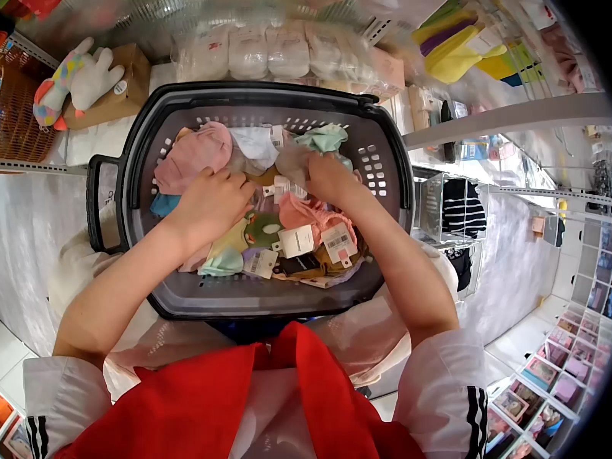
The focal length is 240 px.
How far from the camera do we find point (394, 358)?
32.5cm

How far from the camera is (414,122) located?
0.674 m

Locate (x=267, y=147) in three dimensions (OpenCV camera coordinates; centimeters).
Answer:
(-6.7, -14.8, 40.3)

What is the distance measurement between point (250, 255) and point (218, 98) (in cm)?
29.4

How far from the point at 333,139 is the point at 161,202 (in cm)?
33.2

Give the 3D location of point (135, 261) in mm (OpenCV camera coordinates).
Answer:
(-176, 34, 197)

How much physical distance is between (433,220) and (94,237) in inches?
37.42

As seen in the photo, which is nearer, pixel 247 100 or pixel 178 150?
pixel 247 100

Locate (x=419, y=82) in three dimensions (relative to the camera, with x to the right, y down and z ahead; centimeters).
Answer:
(40.7, -49.1, 61.9)

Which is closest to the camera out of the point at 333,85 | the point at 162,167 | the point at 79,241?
the point at 79,241

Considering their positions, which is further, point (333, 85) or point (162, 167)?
point (333, 85)

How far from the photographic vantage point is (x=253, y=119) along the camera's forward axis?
0.379m

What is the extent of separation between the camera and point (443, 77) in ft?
1.021

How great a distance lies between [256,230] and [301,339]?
26.0 centimetres

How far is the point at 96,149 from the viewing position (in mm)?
418

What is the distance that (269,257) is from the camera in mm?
444

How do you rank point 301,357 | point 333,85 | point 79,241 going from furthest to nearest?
point 333,85, point 79,241, point 301,357

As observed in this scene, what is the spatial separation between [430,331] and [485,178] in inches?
33.80

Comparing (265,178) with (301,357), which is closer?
(301,357)

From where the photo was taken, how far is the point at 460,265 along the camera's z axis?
764 mm

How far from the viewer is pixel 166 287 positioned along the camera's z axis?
1.099 feet

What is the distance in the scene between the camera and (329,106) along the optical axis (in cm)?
34.1

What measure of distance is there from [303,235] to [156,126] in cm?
32.5
